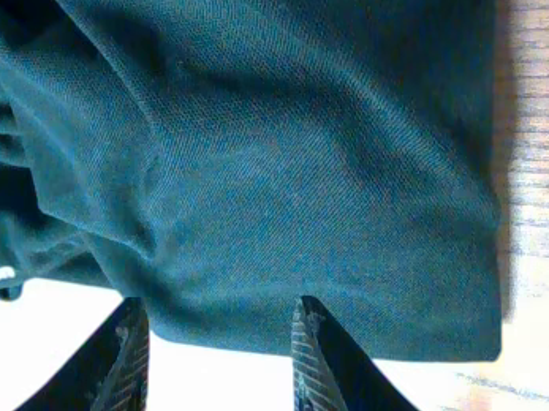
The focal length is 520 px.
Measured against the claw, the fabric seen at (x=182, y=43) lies left.
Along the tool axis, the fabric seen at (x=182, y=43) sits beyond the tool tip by 8 cm.
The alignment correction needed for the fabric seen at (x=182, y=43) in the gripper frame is 1 cm to the left and 4 cm up.
